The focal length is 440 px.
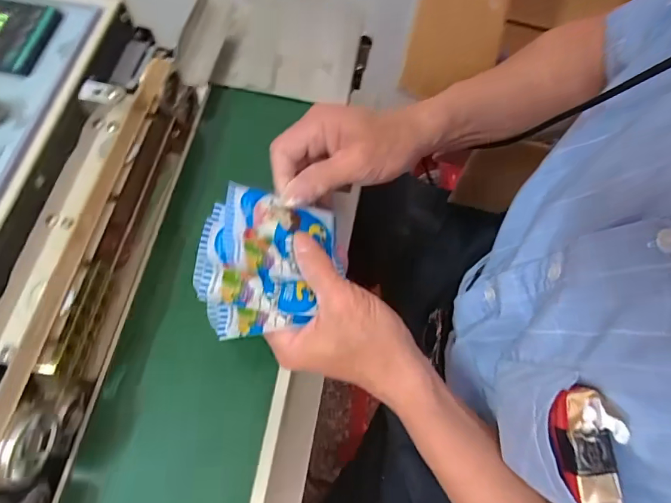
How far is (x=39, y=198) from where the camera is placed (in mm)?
325

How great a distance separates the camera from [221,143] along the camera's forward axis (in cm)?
49.9

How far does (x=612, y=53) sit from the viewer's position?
364mm

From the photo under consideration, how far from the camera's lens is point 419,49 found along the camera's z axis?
17.89 inches

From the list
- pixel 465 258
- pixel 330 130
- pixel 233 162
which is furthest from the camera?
pixel 465 258

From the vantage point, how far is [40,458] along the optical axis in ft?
0.988

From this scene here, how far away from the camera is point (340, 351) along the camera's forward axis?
0.970ft

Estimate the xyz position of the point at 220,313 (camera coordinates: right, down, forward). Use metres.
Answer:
(-0.073, 0.040, 0.280)

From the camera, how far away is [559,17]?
2.480 ft

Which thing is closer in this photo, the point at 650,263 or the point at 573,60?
the point at 650,263

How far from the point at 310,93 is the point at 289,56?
0.058 metres

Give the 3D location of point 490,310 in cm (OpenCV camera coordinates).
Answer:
(12.4, 4.7, 35.9)

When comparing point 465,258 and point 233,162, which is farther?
point 465,258

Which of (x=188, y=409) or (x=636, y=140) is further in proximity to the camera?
(x=188, y=409)

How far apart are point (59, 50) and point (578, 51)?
44.1 cm

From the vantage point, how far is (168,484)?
1.638 ft

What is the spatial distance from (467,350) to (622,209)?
182mm

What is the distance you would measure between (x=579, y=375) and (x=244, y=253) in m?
0.211

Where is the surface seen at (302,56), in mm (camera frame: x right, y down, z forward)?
(-39, -233, 519)

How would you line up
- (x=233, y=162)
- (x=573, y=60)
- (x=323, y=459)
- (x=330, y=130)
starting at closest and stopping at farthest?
1. (x=330, y=130)
2. (x=573, y=60)
3. (x=233, y=162)
4. (x=323, y=459)

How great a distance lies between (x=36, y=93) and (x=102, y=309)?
0.176m

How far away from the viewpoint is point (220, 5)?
50.4cm

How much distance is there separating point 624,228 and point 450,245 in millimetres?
383
